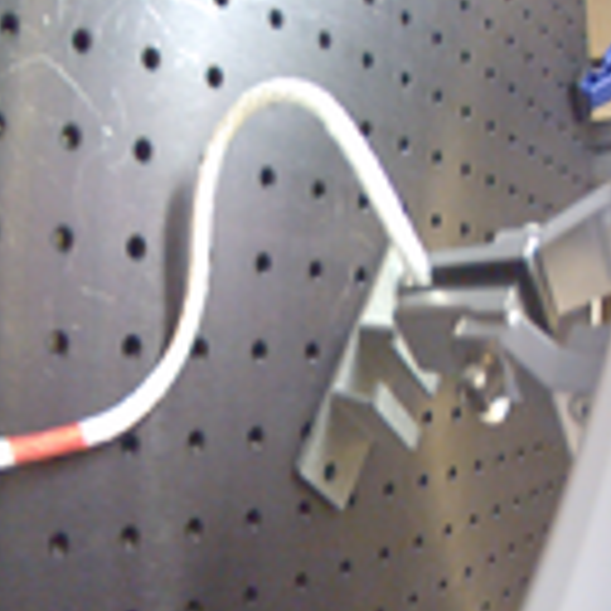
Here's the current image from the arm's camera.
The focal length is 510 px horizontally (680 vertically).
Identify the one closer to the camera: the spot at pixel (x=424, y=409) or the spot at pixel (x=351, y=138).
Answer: Closer: the spot at pixel (x=351, y=138)
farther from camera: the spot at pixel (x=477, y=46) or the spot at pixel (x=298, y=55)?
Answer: Probably the spot at pixel (x=477, y=46).
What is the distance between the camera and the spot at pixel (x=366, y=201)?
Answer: That's 22.0 cm.
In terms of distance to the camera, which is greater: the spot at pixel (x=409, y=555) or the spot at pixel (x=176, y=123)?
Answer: The spot at pixel (x=409, y=555) is the more distant one.
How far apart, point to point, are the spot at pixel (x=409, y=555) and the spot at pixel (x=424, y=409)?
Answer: 5.7 cm or so.
